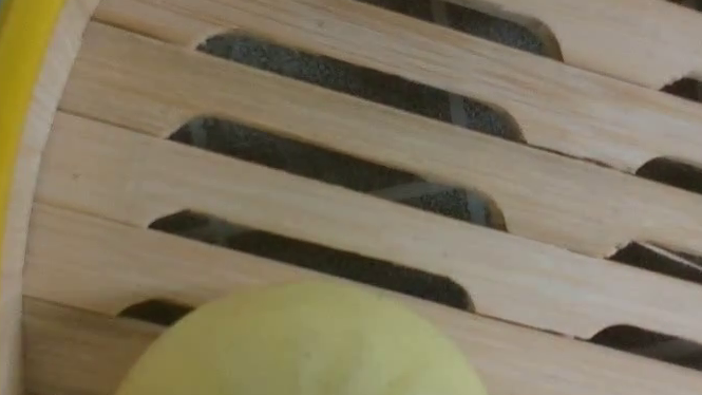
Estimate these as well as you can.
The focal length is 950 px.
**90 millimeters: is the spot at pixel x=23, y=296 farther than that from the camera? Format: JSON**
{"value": true}

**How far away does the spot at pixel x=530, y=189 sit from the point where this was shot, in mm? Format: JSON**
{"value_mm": 152}

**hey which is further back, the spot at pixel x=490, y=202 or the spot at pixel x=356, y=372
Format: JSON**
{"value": "spot at pixel x=490, y=202"}

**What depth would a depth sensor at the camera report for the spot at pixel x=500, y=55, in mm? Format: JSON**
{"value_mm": 152}

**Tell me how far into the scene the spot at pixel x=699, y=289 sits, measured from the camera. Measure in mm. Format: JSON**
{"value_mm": 159}

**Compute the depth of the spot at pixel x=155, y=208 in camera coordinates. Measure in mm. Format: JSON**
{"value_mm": 139}

